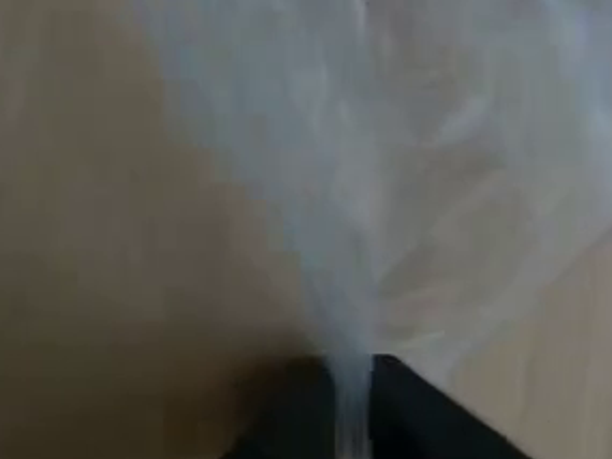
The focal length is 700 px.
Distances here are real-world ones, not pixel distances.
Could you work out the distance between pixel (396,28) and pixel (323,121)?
~2.3cm.

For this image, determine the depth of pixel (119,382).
~8.9cm.

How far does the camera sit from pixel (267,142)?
~10.3cm.

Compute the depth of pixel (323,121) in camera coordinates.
~11.0cm.

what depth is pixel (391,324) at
~12.2cm.

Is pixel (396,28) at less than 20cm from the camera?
Yes.

